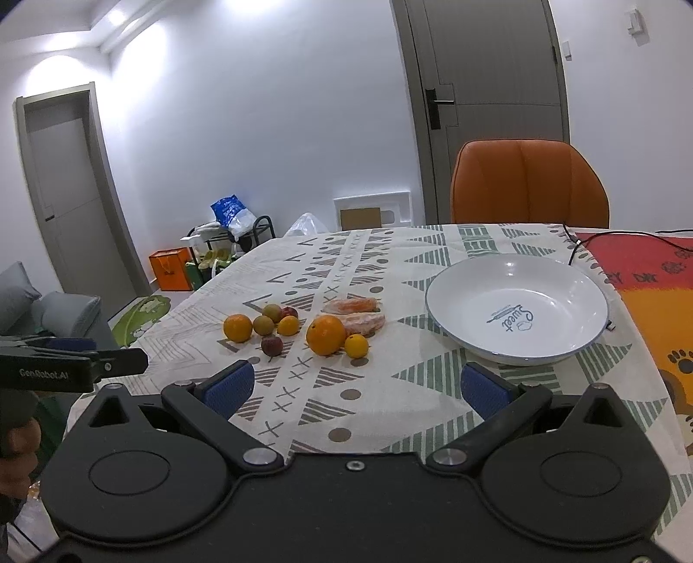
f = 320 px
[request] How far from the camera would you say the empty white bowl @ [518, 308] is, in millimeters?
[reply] The empty white bowl @ [518, 308] has a depth from the camera of 343 millimeters.
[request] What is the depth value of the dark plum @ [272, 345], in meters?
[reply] The camera is separated from the dark plum @ [272, 345] by 0.349 meters.
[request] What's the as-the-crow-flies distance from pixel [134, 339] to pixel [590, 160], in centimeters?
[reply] The actual distance between pixel [134, 339] and pixel [590, 160] is close to 294.5 centimeters.
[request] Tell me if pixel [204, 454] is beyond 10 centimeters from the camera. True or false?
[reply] false
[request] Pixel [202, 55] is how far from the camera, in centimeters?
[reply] In camera coordinates, pixel [202, 55] has a depth of 157.9 centimeters.
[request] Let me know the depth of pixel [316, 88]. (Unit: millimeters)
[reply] The range from the camera to pixel [316, 88] is 1592 millimeters.
